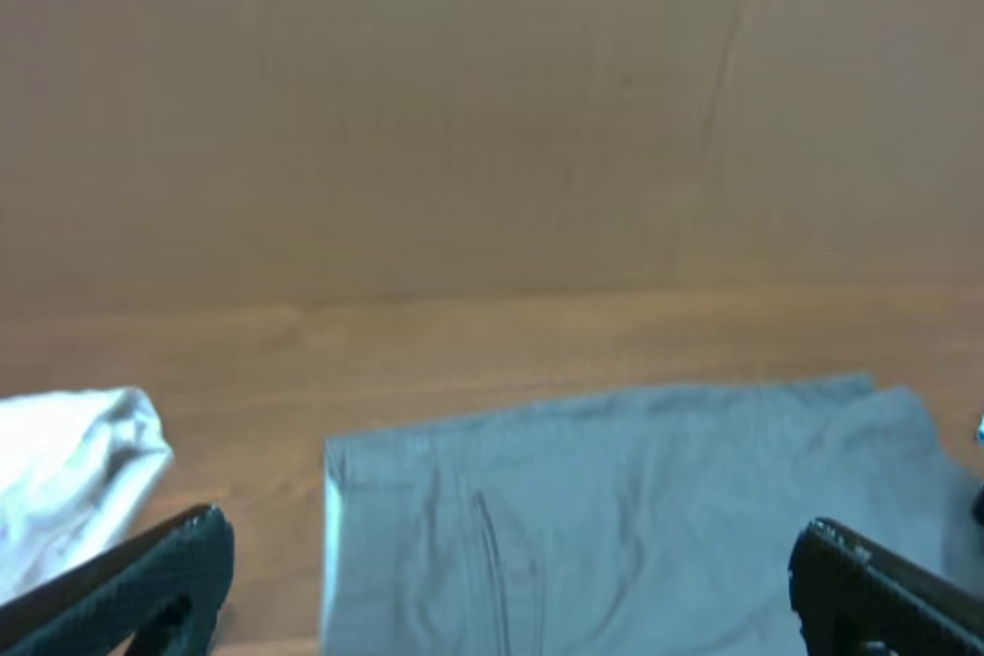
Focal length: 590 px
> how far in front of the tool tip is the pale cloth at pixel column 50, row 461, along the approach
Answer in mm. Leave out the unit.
224
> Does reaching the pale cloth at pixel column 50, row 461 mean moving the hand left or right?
left
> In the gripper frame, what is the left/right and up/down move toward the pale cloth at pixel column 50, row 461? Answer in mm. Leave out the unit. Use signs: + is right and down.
-294, 165
